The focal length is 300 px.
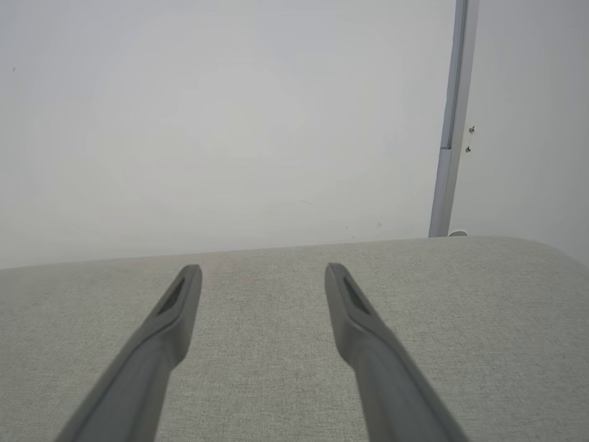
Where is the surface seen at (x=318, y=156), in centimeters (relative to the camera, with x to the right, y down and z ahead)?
(4.3, -12.2, 58.5)

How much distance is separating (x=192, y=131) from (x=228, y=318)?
0.377 m

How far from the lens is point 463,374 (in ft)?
0.845

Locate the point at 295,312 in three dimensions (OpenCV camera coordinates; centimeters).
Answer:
(0.0, 9.7, 32.6)

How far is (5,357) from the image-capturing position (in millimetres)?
281

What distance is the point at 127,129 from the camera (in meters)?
0.543

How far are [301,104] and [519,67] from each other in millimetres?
413

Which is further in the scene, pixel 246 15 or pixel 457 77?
pixel 457 77

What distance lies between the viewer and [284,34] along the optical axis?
0.498 meters

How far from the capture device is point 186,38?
489 millimetres

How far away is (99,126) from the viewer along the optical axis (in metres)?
0.538

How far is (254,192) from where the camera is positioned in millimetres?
608

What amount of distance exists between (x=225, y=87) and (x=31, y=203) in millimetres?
498

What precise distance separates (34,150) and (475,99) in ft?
2.871

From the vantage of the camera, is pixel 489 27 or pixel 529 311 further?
pixel 489 27

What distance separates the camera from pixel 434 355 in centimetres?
27.5
